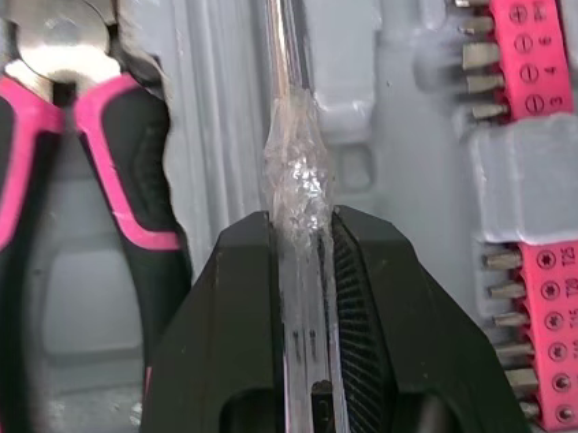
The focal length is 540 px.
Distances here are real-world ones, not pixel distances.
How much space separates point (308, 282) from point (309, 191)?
15mm

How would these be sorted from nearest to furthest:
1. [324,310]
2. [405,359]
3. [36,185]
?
[405,359]
[324,310]
[36,185]

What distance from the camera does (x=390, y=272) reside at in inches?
2.88

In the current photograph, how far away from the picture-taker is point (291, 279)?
0.293 feet

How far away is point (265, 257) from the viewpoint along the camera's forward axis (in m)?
0.078

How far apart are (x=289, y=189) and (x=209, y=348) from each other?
0.036 m

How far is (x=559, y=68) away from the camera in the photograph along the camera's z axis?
0.135m

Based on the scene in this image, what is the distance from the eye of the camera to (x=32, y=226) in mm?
130

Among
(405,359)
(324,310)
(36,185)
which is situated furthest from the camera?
(36,185)

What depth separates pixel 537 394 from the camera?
0.138 m

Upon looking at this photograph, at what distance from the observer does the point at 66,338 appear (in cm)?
13.8

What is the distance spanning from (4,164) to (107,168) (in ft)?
0.081

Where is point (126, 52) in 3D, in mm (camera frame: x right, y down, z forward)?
(-41, -41, 131)

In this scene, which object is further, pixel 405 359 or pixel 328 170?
pixel 328 170

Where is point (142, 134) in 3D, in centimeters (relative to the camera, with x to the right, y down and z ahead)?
(-3.6, -2.0, 12.9)

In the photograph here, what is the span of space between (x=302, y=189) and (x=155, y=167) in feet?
0.176

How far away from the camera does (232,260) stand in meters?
0.078

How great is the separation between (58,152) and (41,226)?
0.020 meters

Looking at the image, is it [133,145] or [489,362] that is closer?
[489,362]

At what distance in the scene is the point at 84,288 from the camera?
0.137 metres

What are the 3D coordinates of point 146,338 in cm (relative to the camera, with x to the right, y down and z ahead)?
(-3.5, 2.9, 13.0)

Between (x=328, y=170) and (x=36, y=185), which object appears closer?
(x=328, y=170)
